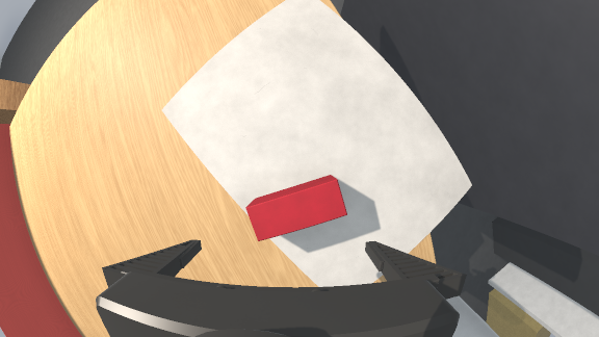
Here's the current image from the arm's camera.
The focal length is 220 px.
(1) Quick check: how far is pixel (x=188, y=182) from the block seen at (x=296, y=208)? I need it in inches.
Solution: 6.8 inches
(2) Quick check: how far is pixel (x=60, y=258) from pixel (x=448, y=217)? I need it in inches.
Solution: 69.2 inches
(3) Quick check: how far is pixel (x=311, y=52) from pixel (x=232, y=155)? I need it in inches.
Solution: 7.3 inches
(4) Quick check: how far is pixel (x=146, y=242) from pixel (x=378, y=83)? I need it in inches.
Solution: 17.9 inches
